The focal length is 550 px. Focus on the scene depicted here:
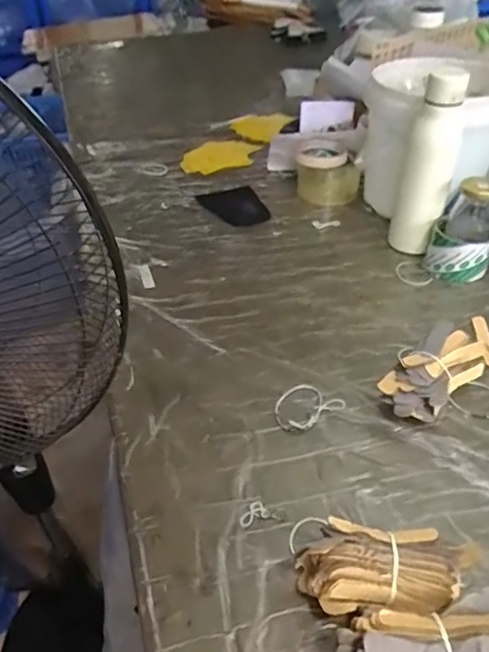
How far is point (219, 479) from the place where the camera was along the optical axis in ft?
1.656

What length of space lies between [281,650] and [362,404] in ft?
0.837

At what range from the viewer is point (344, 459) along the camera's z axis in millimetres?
527

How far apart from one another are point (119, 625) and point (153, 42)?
5.448 feet

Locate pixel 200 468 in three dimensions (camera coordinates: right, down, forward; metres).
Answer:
(-0.041, 0.132, 0.515)

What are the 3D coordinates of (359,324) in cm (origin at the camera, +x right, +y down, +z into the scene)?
(14.2, -0.2, 69.0)

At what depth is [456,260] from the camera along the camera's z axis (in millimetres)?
732

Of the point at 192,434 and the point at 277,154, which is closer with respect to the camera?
the point at 192,434

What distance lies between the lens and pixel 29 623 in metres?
1.097

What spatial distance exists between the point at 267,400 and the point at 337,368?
3.89 inches

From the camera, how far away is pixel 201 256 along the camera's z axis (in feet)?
2.593

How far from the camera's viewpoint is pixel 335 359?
0.636 metres

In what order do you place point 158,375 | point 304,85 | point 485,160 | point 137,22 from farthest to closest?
point 137,22 > point 304,85 > point 485,160 > point 158,375

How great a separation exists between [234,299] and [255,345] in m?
0.090

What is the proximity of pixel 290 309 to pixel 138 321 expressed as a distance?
0.190 metres

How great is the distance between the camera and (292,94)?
1.375 meters

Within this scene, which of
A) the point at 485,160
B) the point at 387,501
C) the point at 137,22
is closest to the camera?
the point at 387,501

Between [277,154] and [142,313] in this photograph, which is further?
[277,154]

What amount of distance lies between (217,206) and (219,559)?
0.614 meters

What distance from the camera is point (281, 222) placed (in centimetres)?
87.8

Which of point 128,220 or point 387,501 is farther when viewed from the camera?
point 128,220

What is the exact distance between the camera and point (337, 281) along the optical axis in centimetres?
75.6

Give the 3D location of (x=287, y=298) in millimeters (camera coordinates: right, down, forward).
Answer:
(56, -36, 719)
